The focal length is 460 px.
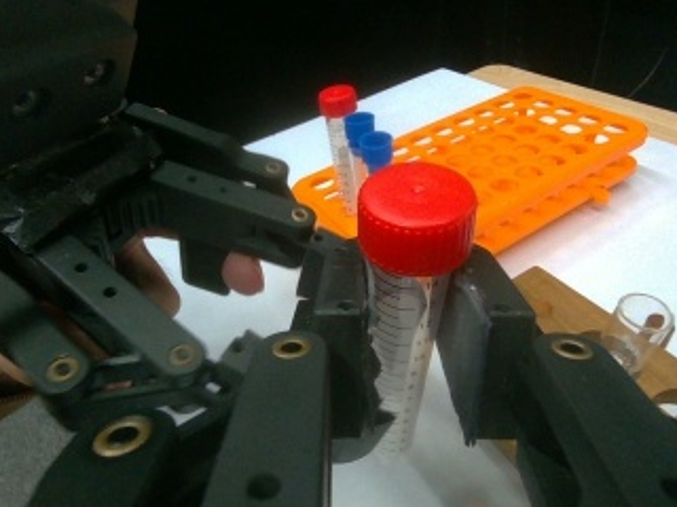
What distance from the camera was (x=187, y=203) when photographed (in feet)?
0.458

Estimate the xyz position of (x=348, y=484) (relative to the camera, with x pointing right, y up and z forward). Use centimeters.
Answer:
(0.5, -10.9, 21.7)

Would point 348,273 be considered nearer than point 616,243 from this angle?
Yes

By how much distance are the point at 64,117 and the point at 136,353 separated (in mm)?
74

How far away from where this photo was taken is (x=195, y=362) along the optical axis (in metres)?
0.101

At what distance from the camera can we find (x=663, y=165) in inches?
14.23

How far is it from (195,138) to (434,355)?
7.02 inches

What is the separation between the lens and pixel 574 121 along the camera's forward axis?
346 millimetres

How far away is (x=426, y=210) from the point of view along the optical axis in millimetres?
67

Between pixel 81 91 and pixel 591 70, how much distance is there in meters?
1.615

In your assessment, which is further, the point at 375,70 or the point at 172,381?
the point at 375,70

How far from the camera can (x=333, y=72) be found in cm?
120.1

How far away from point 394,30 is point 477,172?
1.140m

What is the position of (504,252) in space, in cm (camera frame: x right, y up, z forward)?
(11.7, 0.1, 31.7)

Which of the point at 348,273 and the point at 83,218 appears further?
the point at 83,218

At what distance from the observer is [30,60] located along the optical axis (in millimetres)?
111

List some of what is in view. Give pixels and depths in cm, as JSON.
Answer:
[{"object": "red cap", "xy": [415, 216], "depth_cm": 6.6}]

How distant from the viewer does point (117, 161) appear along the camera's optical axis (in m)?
0.138
